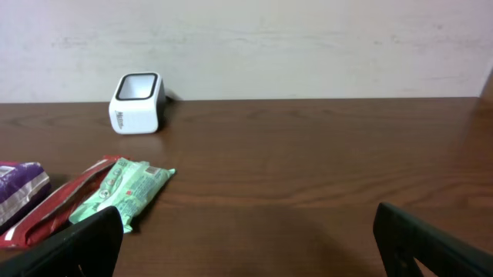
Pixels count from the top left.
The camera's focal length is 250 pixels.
Query: Which side edge of the image, left or right, would the purple packet near x=25, y=179 reach first if pushed sideways along the shortest route out?
Result: Left.
Query: In the camera image, which side of the red packet near x=47, y=218, left or right, is the one nearer the gripper?
Result: Right.
